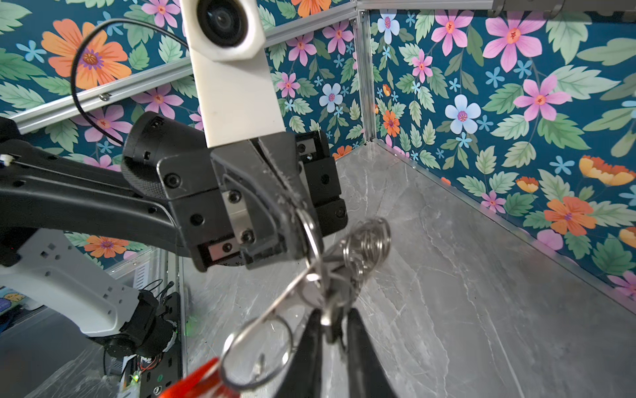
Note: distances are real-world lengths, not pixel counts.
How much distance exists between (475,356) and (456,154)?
0.42 metres

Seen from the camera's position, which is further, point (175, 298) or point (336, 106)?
point (336, 106)

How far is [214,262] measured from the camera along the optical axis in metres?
0.13

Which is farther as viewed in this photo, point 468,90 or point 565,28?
point 468,90

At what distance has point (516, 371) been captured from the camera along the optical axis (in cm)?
34.2

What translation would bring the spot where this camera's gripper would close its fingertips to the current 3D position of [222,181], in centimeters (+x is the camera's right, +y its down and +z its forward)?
(-5.5, -5.5, 1.8)

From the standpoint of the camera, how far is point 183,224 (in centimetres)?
12.1

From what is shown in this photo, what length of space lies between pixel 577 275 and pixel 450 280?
22.6 centimetres

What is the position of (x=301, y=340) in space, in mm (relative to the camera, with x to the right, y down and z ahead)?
(-10, 45, 72)

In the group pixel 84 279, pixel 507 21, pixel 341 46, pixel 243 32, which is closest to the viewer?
pixel 243 32

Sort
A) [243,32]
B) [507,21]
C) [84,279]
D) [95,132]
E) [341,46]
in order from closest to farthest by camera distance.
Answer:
[243,32], [84,279], [507,21], [95,132], [341,46]

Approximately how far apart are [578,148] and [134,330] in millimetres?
798

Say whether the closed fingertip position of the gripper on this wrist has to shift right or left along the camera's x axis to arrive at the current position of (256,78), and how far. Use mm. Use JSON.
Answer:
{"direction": "left", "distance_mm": 44}

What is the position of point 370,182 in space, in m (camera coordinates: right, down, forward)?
(0.115, -0.029, 0.690)

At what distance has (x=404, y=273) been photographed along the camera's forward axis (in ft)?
1.57

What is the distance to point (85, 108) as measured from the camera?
453mm

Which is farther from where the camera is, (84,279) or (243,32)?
(84,279)

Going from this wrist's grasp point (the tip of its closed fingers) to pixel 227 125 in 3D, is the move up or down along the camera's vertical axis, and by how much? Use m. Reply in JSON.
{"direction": "up", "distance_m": 0.086}

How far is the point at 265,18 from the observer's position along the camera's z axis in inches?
21.78

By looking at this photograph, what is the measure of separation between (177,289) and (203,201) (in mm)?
584

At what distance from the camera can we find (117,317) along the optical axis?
35.2cm

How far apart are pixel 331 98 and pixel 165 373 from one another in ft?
2.52

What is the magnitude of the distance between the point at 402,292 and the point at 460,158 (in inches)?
13.92

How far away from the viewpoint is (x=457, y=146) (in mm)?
572

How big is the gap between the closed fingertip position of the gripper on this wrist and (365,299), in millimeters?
401

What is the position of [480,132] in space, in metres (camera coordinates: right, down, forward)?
(0.330, -0.127, 0.505)

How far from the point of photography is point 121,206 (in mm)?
193
